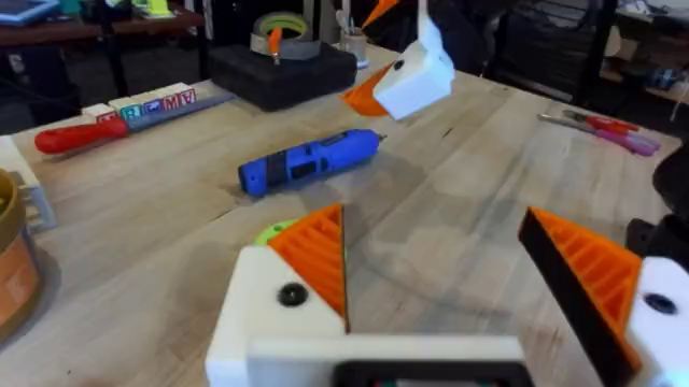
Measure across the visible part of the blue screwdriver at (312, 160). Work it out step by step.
True span ≈ 4.2 cm
Edges: (306, 143), (317, 175)
Apparent span = √((317 − 306)² + (175 − 143)²) = 34 px
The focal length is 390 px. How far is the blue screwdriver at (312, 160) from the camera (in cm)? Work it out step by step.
Distance from the camera = focal length × true span ÷ apparent span = 390 × 4.2 ÷ 34 = 48.2 cm
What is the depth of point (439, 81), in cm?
29.0
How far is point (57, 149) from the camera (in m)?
0.463
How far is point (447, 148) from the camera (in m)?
0.616
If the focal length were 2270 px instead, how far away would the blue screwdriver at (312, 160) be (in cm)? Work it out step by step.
Distance from the camera = focal length × true span ÷ apparent span = 2270 × 4.2 ÷ 34 = 280.4 cm
